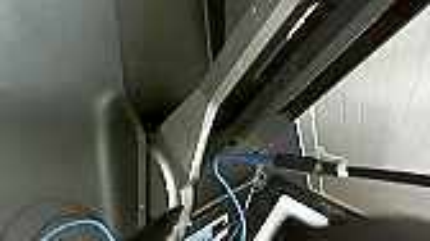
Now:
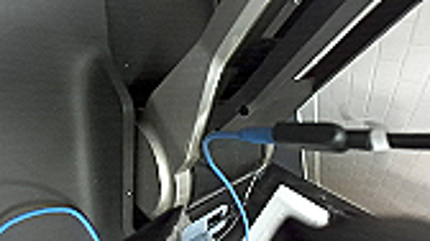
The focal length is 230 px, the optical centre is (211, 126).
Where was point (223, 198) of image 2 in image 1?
[226, 206]
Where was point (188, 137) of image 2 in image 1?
[189, 157]
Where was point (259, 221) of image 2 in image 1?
[262, 233]
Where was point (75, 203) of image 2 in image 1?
[97, 214]
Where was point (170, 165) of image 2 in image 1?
[175, 181]
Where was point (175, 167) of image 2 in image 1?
[180, 185]
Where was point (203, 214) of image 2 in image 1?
[208, 221]
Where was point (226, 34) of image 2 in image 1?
[215, 80]
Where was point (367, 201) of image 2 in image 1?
[371, 207]
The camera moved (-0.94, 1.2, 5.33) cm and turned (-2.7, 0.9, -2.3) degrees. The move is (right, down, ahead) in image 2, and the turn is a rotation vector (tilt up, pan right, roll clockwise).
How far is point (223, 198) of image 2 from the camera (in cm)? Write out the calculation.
Same point in image 1: (226, 206)
Lens distortion: small
With the camera's turn undone = (226, 206) rotated by (2.7, -0.9, 2.3) degrees = (219, 194)
Parallax in x = 219 − 223 = -4 px, too small to triangulate
Depth by eye ≈ 44.3 cm
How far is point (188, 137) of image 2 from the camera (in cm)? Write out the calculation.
Same point in image 1: (189, 157)
Lens distortion: small
With the camera's turn undone = (189, 157) rotated by (2.7, -0.9, 2.3) degrees = (184, 145)
Parallax in y = 145 − 137 = 8 px, too small to triangulate
Depth by eye ≈ 20.0 cm
